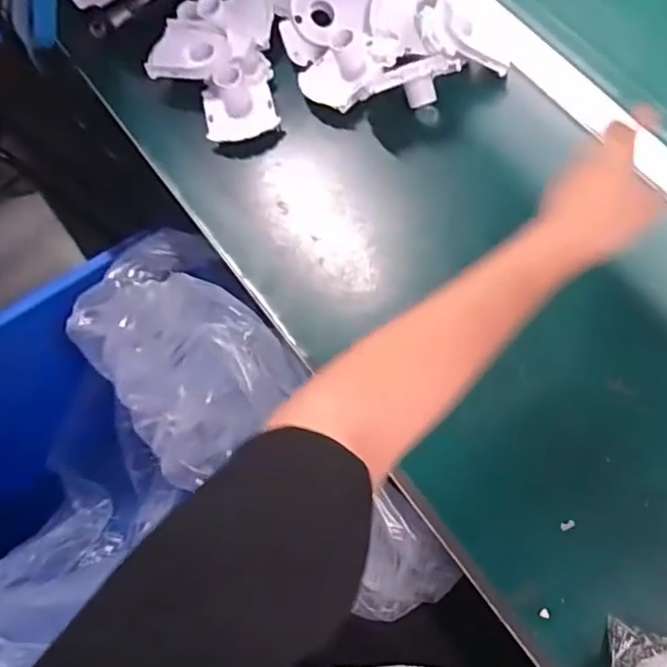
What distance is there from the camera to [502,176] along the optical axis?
0.592 m

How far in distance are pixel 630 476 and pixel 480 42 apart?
44.7 cm

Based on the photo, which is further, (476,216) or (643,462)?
(476,216)

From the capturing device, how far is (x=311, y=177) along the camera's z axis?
59.5 centimetres

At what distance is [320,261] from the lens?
1.844 ft

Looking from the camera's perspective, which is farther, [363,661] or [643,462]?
[363,661]

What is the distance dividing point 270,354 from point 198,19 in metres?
0.372

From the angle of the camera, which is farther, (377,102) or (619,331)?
(377,102)

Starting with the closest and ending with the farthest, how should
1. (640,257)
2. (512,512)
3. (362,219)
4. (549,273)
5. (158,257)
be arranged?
1. (549,273)
2. (512,512)
3. (640,257)
4. (362,219)
5. (158,257)

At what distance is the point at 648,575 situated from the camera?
363 millimetres

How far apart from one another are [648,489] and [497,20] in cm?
49.9

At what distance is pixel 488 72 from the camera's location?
23.67 inches

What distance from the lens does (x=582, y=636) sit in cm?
35.3

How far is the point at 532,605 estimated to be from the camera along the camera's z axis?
0.372 m

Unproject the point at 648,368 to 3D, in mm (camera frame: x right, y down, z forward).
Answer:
(253, 26, 425)

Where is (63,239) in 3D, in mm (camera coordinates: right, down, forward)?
(-670, -227, 1778)

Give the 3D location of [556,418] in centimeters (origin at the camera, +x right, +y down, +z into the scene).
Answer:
(17.8, 6.6, 43.2)

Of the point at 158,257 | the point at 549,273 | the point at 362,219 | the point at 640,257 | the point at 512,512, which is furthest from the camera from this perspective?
the point at 158,257

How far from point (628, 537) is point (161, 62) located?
61.3cm

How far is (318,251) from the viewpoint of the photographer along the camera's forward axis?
0.564m

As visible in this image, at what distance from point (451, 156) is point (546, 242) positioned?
24.8 cm

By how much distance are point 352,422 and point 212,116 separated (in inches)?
16.16

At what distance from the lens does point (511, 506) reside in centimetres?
41.6
